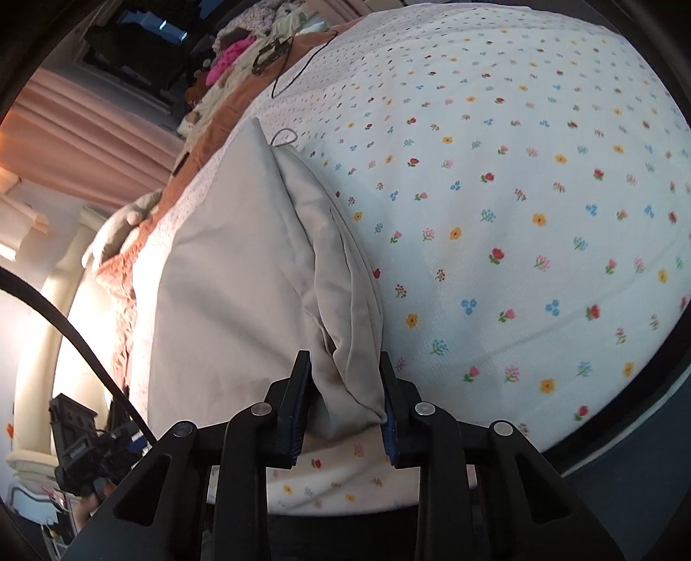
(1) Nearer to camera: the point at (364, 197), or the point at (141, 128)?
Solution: point at (364, 197)
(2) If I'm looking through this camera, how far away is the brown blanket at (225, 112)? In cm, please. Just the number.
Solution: 66.3
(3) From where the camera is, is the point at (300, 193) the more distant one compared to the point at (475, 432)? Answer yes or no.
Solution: yes
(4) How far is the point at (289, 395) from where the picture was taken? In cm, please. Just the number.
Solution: 9.4
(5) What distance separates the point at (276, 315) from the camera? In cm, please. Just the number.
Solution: 18.3
